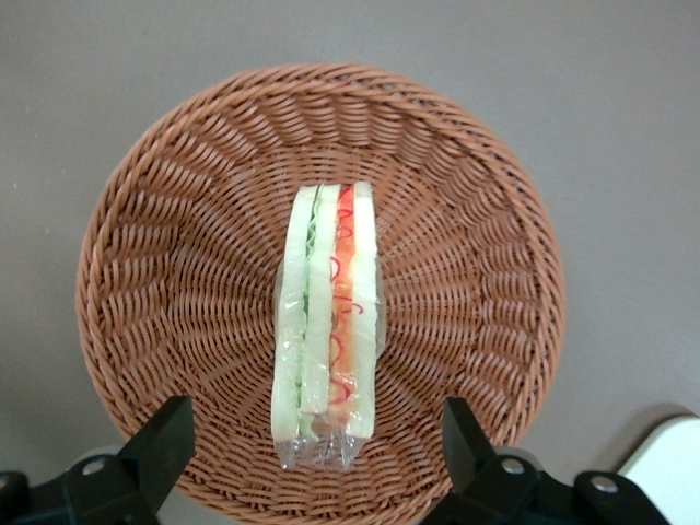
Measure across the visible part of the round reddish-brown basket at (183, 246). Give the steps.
Real size ≈ 29.1 cm
Edges: (77, 294), (562, 294)
Size in the image = 562 - 77 = 485 px
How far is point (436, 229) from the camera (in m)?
0.289
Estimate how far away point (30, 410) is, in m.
0.324
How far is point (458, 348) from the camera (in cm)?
30.0
